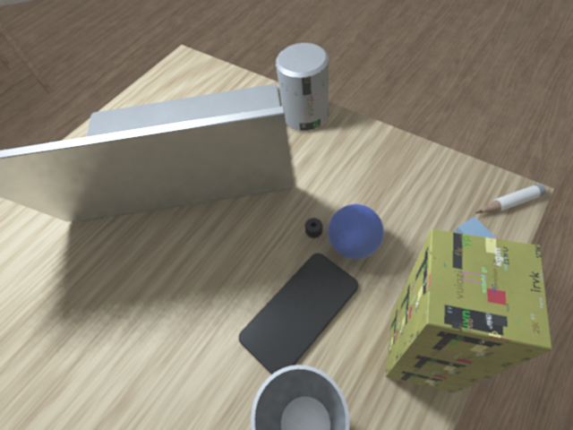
Euclidean the box seen at column 468, row 312–the ball seen at column 355, row 231: 19.9 centimeters
Euclidean the spot at pixel column 206, row 167–the marker seen at column 515, row 199: 38.8 centimeters
Euclidean the spot at pixel column 516, row 235–the gear seen at column 313, row 227: 25.3 centimeters
